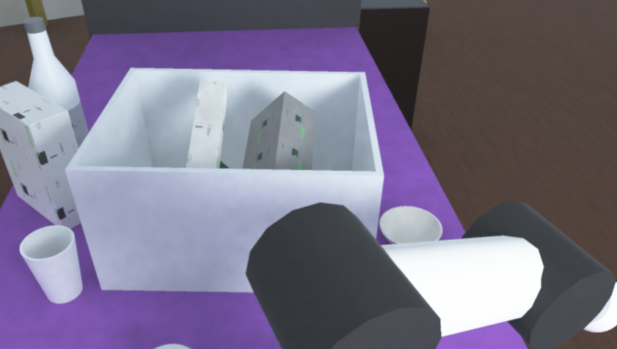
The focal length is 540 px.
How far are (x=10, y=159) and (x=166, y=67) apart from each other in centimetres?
59.7

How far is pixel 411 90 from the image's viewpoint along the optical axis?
2.10 metres

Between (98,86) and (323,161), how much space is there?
666 mm

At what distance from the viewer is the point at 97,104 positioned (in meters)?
1.26

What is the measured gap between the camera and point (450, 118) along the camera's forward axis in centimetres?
244.7

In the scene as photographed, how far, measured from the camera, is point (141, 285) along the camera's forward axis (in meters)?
0.79

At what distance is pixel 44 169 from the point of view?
2.701ft

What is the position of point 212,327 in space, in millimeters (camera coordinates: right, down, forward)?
(-134, 214, 747)

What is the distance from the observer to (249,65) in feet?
4.74

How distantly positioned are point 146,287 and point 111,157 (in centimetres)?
20.3

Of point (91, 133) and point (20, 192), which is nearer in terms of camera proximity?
point (91, 133)

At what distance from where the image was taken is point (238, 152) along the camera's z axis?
100.2cm

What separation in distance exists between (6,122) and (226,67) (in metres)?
0.69

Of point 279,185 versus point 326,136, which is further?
point 326,136

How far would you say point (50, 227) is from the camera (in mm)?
764

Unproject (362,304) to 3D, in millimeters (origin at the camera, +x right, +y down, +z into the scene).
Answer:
(34, 83, 340)
